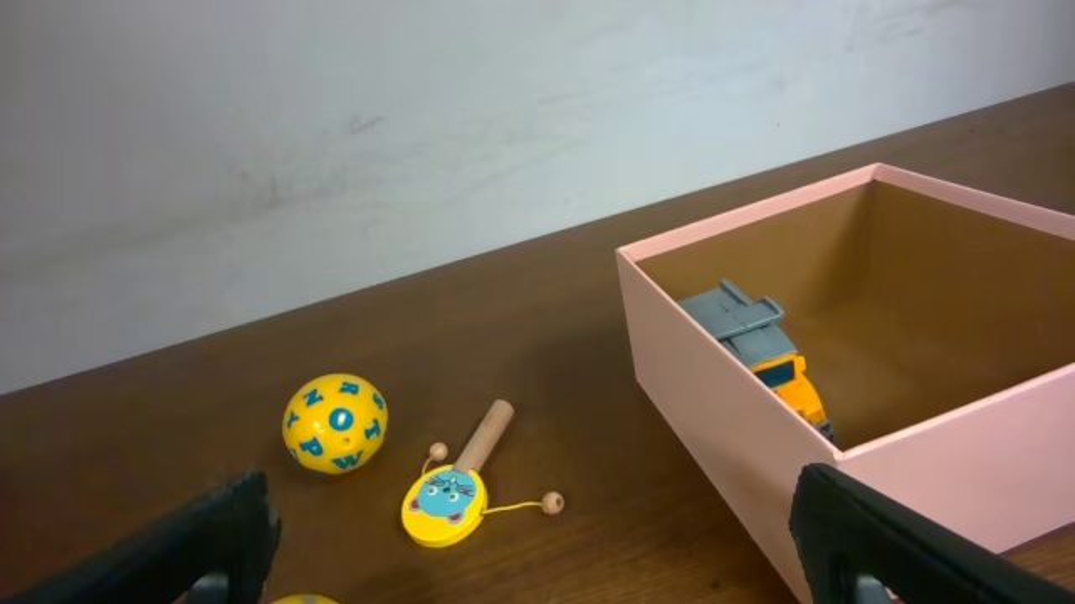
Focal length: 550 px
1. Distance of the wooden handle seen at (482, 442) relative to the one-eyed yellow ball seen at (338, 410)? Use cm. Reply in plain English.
The 3D distance between the one-eyed yellow ball seen at (338, 410) and the wooden handle seen at (482, 442) comes to 9.0 cm.
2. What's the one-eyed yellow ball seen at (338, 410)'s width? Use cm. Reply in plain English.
A gripper closing on the one-eyed yellow ball seen at (338, 410) needs an opening of about 6.1 cm.
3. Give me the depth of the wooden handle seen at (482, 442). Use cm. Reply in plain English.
The range from the camera to the wooden handle seen at (482, 442) is 34.2 cm.
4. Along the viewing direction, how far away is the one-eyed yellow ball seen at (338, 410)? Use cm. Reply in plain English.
From the viewpoint of this photo, the one-eyed yellow ball seen at (338, 410) is 33.1 cm away.
